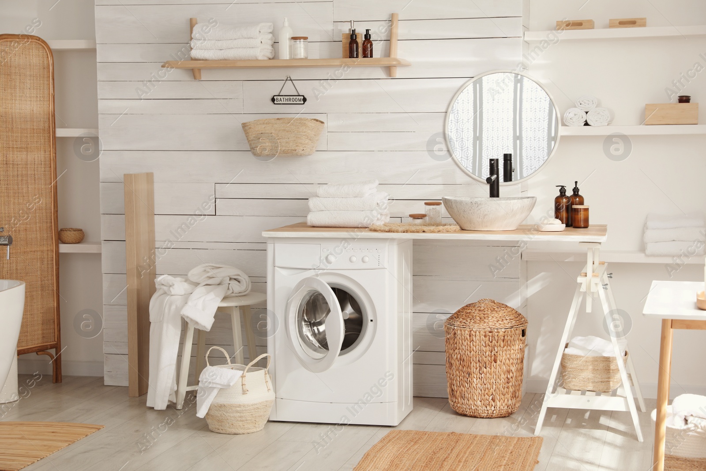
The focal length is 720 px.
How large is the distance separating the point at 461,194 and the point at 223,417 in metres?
1.56

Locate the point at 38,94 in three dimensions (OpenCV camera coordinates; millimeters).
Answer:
(-1694, -757, 3877)

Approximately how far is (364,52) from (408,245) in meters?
0.98

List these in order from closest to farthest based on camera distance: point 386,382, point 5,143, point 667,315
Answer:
point 667,315 → point 386,382 → point 5,143

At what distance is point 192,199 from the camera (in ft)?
12.6

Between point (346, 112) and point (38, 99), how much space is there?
168 cm

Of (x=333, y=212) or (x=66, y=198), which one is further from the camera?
(x=66, y=198)

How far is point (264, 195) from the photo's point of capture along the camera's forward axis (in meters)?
3.76

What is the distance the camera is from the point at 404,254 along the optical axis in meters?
3.29

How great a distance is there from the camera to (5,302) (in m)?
3.04

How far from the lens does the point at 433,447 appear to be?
9.57 ft

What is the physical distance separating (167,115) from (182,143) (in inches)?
6.6

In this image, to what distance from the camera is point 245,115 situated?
3.75m

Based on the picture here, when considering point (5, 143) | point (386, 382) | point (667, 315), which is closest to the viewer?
point (667, 315)

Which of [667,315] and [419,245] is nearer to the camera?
[667,315]

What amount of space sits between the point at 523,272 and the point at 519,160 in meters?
0.56

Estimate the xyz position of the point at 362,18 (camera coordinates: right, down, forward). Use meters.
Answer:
(0.05, -1.08, 3.60)

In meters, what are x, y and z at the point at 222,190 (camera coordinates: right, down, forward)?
(-0.69, -0.24, 3.80)

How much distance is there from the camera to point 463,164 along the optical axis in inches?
141

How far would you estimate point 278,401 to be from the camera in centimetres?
328

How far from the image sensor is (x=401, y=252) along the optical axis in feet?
10.6

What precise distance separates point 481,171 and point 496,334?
0.84m
